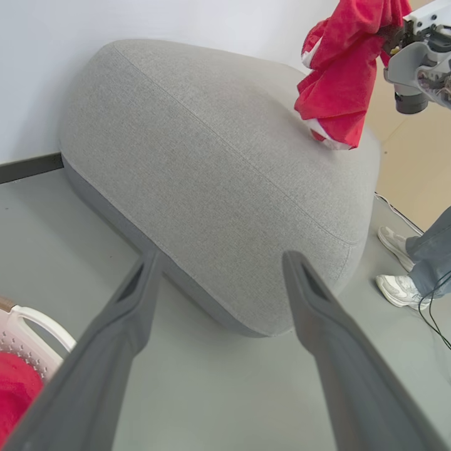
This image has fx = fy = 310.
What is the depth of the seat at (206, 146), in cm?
49.0
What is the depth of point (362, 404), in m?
0.062
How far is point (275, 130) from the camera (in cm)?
49.7
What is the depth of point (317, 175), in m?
0.473
